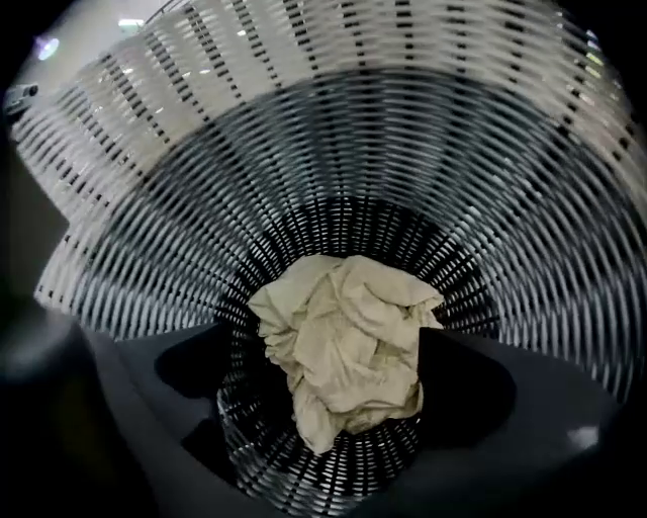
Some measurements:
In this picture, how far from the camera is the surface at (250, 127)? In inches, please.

around 4.9 inches

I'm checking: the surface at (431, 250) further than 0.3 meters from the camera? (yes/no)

no

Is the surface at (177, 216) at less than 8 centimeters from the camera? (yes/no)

no

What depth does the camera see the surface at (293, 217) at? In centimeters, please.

around 22.5 centimeters

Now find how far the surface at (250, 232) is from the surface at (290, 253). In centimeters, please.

around 7.7 centimeters

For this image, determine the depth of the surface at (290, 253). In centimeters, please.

around 25.1 centimeters

